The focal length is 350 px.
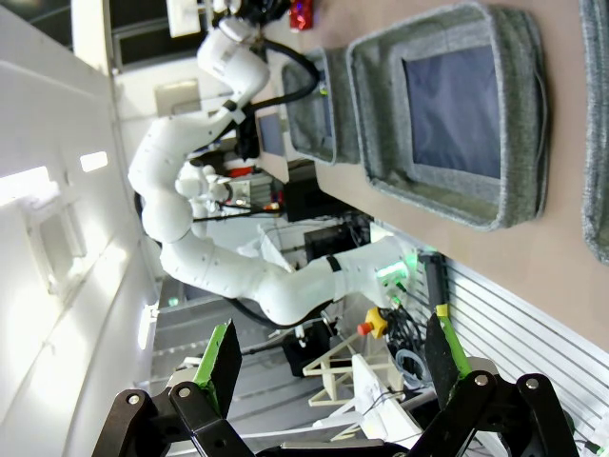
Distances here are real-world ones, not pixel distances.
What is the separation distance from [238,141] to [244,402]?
3.146 meters

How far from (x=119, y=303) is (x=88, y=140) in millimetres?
1988

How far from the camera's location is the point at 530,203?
29.4 centimetres

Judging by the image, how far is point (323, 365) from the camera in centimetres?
233.5

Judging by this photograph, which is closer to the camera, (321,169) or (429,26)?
(429,26)

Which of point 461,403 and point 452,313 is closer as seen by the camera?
point 461,403

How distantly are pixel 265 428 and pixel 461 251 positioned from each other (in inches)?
152.41

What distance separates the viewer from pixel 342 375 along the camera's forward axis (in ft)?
8.227

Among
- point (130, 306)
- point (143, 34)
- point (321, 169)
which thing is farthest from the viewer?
point (143, 34)

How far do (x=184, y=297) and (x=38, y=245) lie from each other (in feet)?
11.098

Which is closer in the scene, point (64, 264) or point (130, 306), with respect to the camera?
point (64, 264)

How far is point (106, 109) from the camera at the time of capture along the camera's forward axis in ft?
14.170

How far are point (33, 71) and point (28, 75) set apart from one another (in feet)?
0.431

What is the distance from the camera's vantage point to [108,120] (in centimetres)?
440.7

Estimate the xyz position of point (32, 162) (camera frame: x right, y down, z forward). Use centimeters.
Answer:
(-218.8, -57.6, 211.7)

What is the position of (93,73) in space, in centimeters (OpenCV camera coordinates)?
(-296.2, -223.3, 382.6)

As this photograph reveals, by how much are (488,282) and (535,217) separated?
31.9 centimetres

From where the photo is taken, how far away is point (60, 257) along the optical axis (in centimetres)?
232.8

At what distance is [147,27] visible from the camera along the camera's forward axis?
164.06 inches

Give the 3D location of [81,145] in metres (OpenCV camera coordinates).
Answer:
(-2.549, -1.009, 3.265)

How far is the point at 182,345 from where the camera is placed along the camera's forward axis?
416.9cm

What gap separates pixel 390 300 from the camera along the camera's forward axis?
90.1cm

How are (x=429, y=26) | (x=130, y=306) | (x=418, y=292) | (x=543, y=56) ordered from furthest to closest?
(x=130, y=306) > (x=418, y=292) > (x=429, y=26) > (x=543, y=56)
